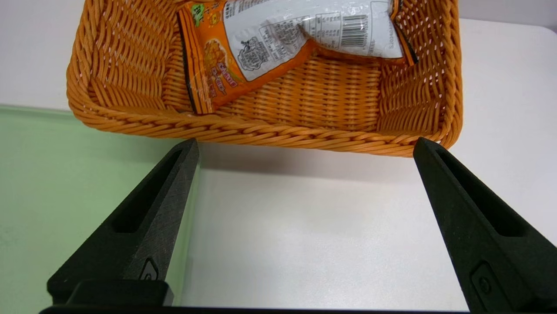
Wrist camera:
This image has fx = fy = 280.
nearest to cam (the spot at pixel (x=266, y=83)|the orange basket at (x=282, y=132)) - The orange basket at (x=282, y=132).
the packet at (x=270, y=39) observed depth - 23 cm.
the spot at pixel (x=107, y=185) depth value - 27 cm.
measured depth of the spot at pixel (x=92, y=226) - 26 cm.
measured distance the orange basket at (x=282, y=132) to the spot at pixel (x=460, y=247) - 14 cm.
